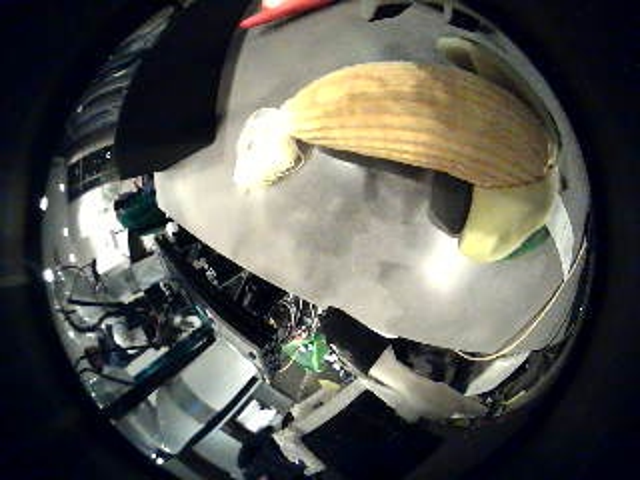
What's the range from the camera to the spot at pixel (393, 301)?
Estimated at 13 centimeters.
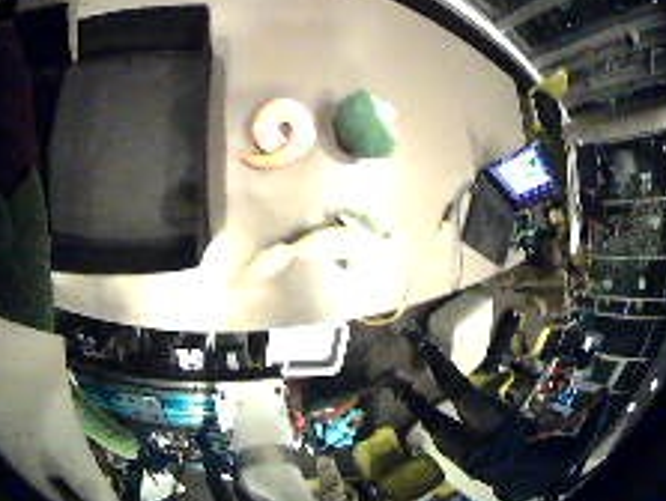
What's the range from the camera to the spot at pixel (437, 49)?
Estimated at 52 centimeters.
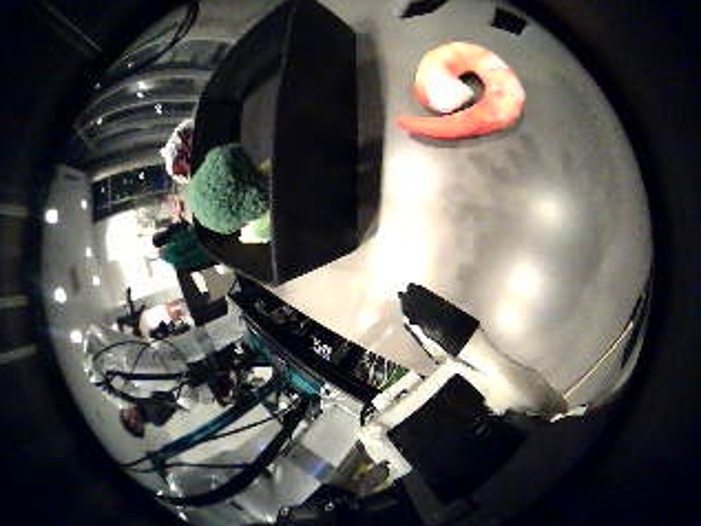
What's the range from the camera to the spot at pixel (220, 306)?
Estimated at 63 centimeters.
